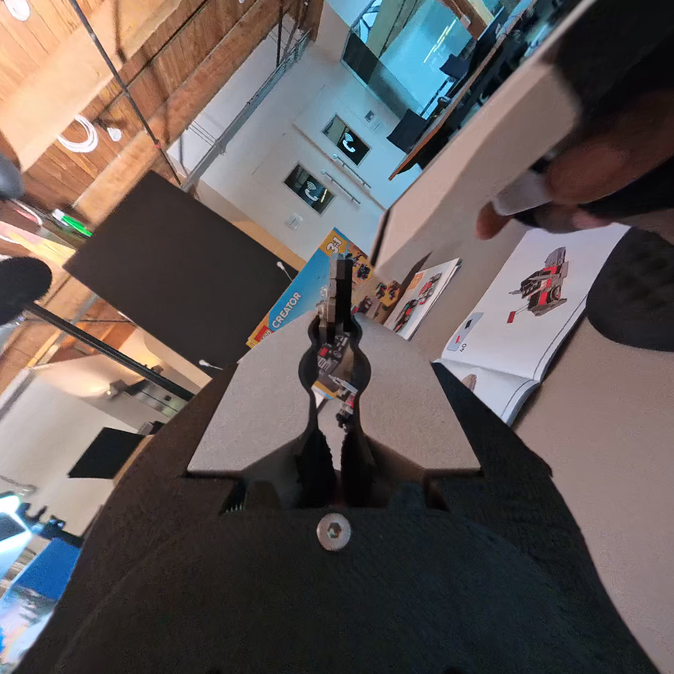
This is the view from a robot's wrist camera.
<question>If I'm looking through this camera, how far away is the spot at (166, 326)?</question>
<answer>~58.1 cm.</answer>
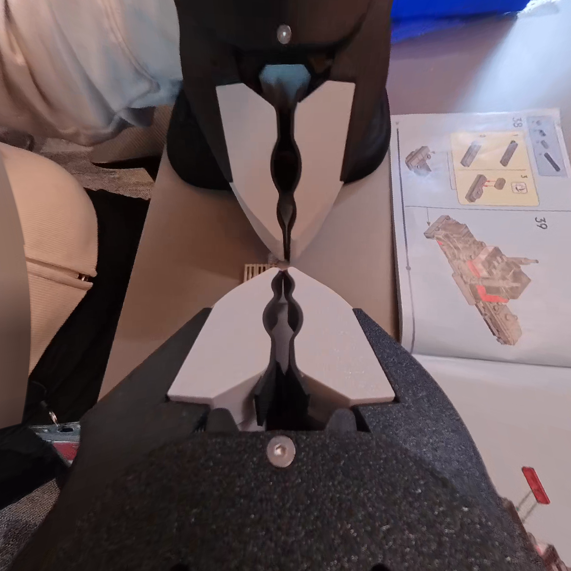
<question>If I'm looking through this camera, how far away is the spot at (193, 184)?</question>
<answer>~19.9 cm.</answer>
